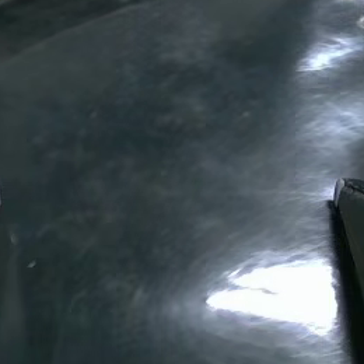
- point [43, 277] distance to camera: 10.1 cm.
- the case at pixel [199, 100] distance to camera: 12.2 cm.
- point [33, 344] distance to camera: 9.4 cm.
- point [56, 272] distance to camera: 10.2 cm.
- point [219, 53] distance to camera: 12.9 cm.
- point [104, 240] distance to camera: 10.5 cm.
